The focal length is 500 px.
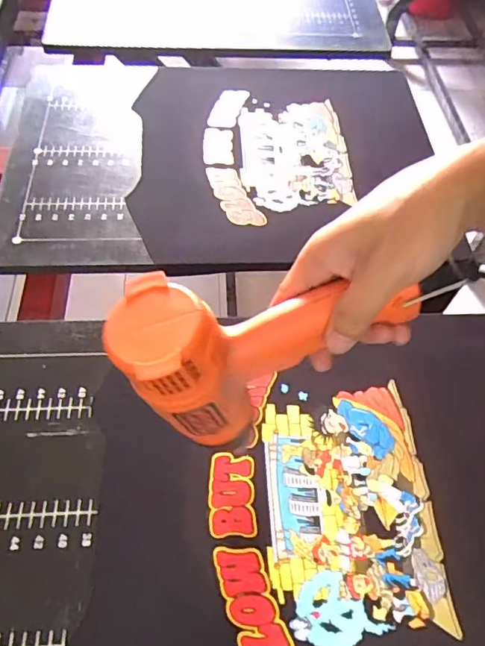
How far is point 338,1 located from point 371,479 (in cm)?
90.9

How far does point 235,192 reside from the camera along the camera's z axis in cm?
66.5

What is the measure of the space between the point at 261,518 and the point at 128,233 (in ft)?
1.216

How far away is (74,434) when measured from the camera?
47.6 centimetres

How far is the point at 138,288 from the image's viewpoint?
11.44 inches

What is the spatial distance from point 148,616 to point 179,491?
10.1 centimetres

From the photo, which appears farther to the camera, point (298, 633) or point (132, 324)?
point (298, 633)

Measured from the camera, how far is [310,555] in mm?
431

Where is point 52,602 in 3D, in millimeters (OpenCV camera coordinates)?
(-154, 227, 402)

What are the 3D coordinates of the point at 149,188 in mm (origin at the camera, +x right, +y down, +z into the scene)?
(-126, -182, 670)

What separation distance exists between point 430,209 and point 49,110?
2.202 feet

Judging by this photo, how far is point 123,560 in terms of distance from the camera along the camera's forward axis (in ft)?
1.380

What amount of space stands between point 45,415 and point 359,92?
0.672 metres

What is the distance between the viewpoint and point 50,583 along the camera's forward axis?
40.9cm

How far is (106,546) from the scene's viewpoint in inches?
16.78

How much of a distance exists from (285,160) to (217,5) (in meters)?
0.773

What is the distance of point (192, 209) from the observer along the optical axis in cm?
65.2

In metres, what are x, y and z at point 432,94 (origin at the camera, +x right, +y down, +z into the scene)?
(0.894, -1.077, 2.335)

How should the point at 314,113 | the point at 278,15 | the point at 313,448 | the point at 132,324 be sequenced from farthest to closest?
the point at 278,15
the point at 314,113
the point at 313,448
the point at 132,324

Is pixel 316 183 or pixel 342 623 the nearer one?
pixel 342 623

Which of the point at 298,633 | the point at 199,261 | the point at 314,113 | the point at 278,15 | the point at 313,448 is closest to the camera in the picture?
the point at 298,633

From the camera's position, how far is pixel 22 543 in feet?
1.394

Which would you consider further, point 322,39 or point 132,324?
point 322,39
